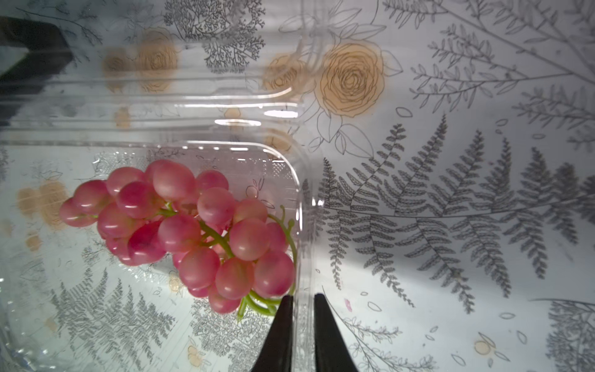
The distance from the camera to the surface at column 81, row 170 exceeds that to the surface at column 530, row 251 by 8.3 centimeters.
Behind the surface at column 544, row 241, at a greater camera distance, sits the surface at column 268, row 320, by 4.5 centimeters.
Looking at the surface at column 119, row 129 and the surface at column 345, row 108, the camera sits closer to the surface at column 345, row 108.
